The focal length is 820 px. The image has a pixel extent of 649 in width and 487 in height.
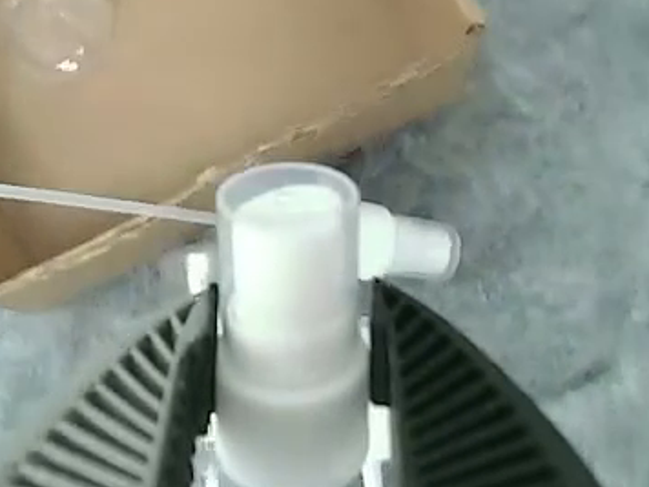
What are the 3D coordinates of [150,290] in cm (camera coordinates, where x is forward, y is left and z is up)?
(26.6, 5.6, -1.5)

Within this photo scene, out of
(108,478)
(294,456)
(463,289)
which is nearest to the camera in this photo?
(108,478)

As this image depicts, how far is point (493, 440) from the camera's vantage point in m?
0.096

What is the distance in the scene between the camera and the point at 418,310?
12.2 centimetres

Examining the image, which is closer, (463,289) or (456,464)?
(456,464)

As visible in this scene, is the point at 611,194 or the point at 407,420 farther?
the point at 611,194

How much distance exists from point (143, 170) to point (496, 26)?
5.16 inches

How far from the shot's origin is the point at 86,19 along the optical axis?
0.289m

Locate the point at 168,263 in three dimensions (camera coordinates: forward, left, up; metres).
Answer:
(0.266, 0.050, -0.006)

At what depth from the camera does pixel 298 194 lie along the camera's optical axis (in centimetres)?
11.7

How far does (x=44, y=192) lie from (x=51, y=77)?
0.042 meters

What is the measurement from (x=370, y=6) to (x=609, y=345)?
138 mm

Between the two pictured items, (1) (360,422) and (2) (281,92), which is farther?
(2) (281,92)

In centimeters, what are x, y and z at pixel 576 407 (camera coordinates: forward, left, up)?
(25.0, -7.6, -5.0)

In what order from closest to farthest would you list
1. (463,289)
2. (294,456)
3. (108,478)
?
1. (108,478)
2. (294,456)
3. (463,289)

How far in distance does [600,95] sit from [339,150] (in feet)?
0.297

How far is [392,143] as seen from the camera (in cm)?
27.4

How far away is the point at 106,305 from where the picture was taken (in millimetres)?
266

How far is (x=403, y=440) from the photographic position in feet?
0.319

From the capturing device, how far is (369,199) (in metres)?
0.269

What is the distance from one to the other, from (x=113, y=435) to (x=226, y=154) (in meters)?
0.186

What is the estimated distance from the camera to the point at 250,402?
12.4 cm

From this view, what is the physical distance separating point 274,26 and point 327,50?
0.068ft
